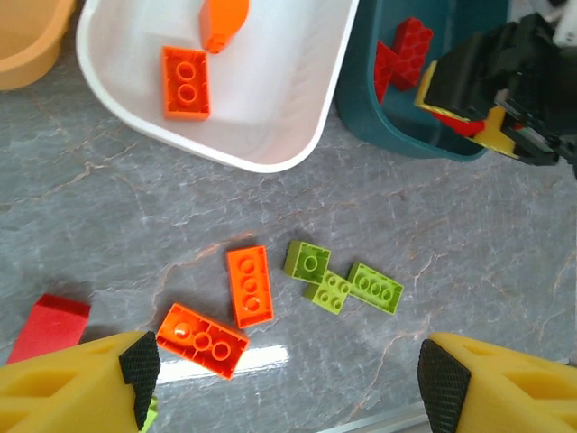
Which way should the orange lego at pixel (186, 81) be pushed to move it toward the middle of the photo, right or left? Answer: Right.
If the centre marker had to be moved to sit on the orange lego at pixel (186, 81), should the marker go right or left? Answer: Left.
